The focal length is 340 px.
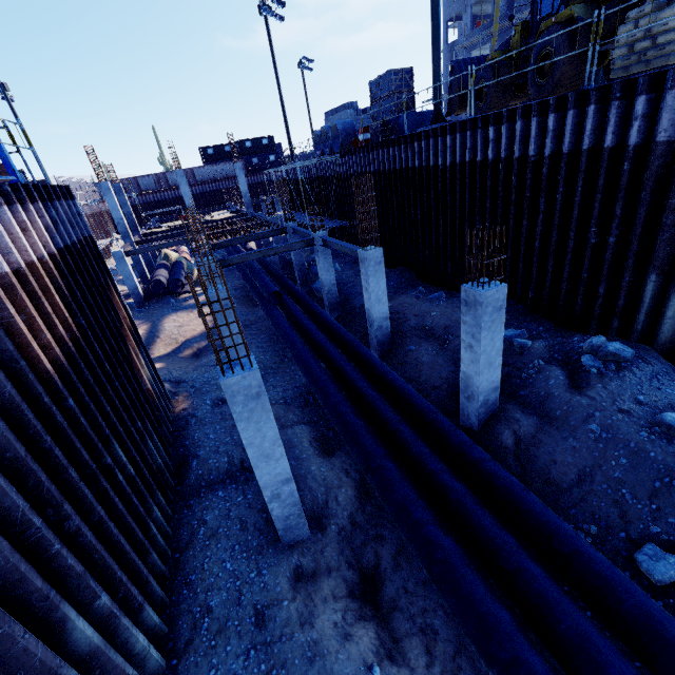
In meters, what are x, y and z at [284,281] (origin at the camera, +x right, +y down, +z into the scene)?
(-3.06, -3.24, 19.41)

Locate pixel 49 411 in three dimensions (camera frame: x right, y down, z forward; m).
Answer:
(-4.10, 1.06, 4.79)

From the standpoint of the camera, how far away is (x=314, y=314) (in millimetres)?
14375

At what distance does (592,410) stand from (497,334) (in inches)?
101

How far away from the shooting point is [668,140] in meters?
6.75

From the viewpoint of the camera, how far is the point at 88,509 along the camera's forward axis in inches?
197

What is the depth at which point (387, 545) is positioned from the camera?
7.31m

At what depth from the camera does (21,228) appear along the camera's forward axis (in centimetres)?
580

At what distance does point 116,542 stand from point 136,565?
27.6 inches

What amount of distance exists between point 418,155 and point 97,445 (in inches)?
564

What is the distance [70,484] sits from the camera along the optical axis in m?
4.76

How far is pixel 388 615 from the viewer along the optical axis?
21.0ft

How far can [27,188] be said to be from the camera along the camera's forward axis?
6418 mm

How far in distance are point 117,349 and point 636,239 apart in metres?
12.4

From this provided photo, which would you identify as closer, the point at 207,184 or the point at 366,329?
the point at 366,329

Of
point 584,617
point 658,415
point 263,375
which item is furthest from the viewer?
point 263,375

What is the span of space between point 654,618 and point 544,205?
9157mm

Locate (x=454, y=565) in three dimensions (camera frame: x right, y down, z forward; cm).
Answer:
(170, 334, 493)

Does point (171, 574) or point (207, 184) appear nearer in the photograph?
point (171, 574)

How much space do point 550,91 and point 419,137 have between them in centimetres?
453

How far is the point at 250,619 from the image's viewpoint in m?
5.99

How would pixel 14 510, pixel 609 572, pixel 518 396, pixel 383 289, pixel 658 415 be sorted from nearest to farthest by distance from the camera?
pixel 14 510, pixel 609 572, pixel 658 415, pixel 518 396, pixel 383 289

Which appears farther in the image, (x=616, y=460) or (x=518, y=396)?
(x=518, y=396)
